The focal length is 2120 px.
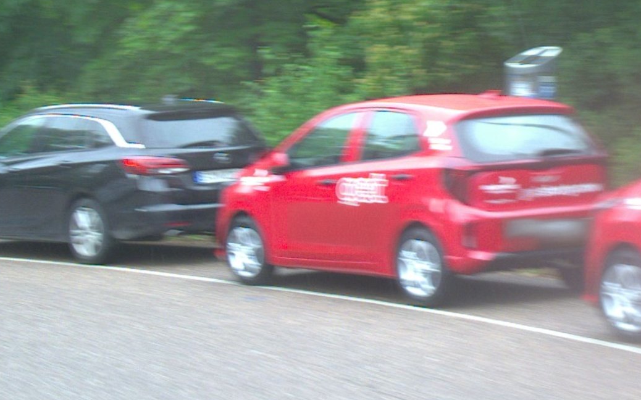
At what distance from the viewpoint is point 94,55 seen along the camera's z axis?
32256mm

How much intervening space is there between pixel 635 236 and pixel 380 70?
1279 centimetres

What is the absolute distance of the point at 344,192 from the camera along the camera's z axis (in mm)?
15917

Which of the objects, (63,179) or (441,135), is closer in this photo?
(441,135)

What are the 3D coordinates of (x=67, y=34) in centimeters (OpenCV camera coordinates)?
(-386, -252, 3234)

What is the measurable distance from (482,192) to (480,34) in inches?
333

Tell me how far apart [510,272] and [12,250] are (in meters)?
7.95

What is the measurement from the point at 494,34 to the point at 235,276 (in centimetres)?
617

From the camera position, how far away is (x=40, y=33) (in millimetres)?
32351

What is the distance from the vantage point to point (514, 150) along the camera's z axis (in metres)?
14.9

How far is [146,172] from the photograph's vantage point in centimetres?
1890

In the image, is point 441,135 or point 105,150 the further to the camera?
point 105,150

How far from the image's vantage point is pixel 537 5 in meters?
21.9

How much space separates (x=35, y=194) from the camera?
2035 cm

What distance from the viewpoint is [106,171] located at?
19341 millimetres

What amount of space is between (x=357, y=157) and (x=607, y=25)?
6.05 meters

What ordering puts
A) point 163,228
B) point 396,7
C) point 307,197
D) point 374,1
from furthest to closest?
point 374,1
point 396,7
point 163,228
point 307,197

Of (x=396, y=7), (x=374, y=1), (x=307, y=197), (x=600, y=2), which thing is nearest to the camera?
(x=307, y=197)

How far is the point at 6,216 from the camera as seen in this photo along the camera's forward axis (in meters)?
21.0

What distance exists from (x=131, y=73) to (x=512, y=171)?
15.9 m

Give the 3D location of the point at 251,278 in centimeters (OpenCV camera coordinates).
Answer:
(-57, 64, 1735)

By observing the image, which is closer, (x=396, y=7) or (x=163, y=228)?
(x=163, y=228)

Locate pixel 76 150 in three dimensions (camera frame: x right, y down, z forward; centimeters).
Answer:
(-231, -46, 2012)
